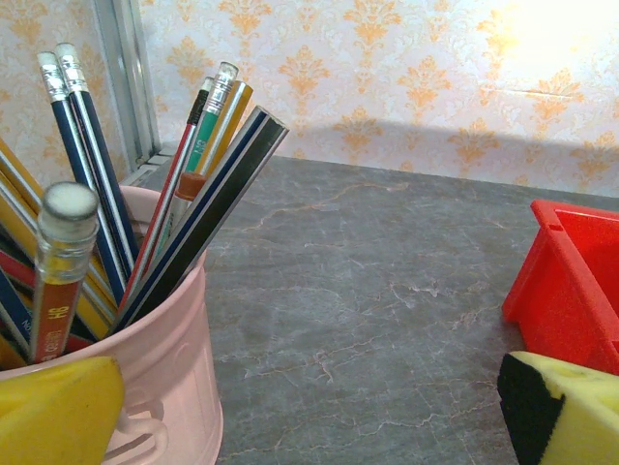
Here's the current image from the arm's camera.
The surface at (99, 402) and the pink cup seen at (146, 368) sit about 2.7 cm from each other.
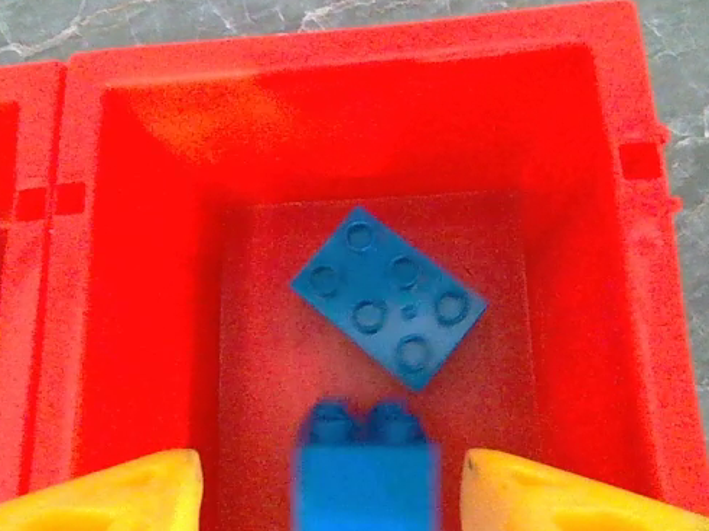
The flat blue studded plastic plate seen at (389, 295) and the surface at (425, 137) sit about 4.2 cm from each other.
